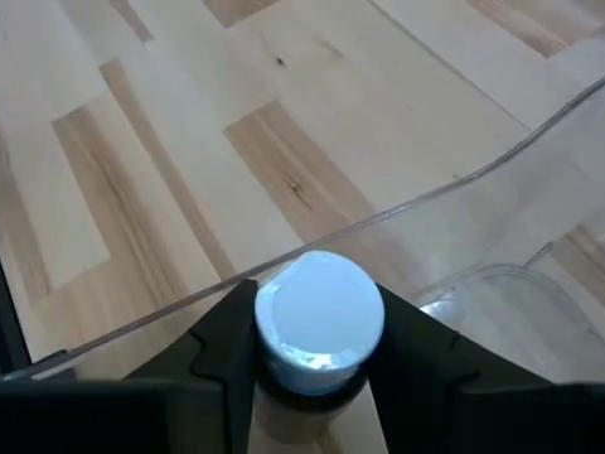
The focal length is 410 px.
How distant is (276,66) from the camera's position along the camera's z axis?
0.25 metres

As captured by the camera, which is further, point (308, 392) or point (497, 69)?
point (497, 69)

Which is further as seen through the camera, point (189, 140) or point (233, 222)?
point (189, 140)

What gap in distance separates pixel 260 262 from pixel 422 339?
13.3 cm

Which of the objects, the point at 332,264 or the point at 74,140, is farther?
the point at 74,140

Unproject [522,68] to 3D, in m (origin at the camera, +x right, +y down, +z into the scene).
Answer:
(0.124, -0.089, 0.241)

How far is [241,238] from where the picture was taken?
8.12 inches

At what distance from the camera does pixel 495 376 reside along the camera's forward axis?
0.06 m

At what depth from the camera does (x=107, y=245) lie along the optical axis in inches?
8.22

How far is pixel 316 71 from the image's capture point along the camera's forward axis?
250 millimetres

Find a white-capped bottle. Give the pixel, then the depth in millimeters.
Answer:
(318, 314), 83 millimeters

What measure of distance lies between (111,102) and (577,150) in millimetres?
264

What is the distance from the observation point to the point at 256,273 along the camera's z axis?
0.651ft

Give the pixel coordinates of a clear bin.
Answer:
(523, 164)

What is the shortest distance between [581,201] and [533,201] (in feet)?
0.07

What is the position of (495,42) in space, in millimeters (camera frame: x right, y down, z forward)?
(114, -109, 250)

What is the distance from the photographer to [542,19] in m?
0.26

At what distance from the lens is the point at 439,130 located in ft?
0.74

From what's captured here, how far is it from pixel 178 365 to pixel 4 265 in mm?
202
